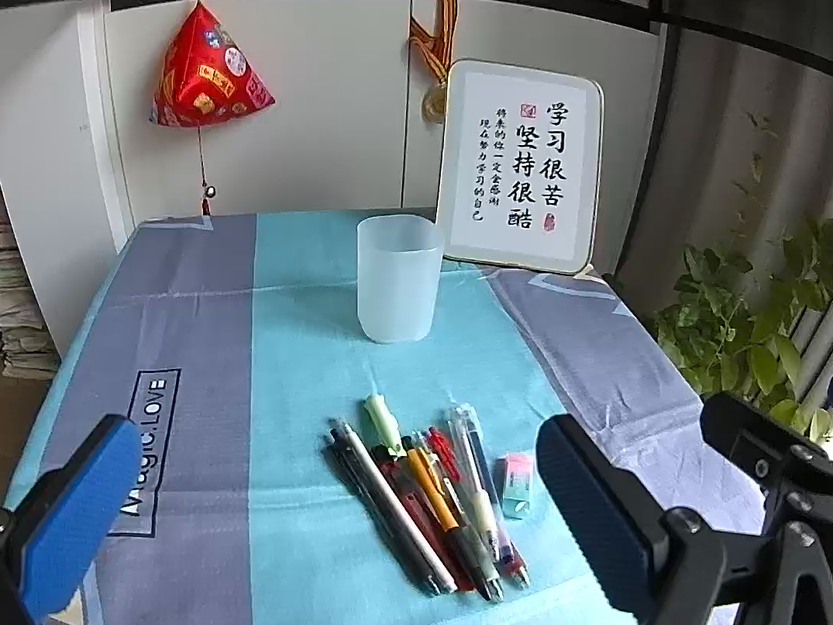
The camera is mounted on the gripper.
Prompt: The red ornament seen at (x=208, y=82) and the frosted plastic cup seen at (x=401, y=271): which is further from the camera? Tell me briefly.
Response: It would be the red ornament.

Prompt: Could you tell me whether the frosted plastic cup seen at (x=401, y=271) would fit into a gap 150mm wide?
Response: Yes

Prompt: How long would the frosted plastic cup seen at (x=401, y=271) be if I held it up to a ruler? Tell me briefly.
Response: 113mm, roughly.

